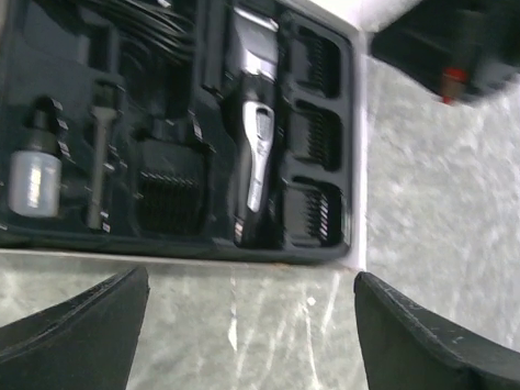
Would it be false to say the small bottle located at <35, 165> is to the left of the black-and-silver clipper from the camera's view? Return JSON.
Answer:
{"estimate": "no"}
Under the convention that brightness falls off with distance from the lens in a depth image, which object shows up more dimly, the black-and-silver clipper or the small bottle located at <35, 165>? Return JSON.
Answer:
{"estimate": "the black-and-silver clipper"}
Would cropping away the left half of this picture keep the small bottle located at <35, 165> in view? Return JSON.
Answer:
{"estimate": "no"}
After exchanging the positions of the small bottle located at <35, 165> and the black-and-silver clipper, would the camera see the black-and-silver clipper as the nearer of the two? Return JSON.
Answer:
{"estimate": "yes"}
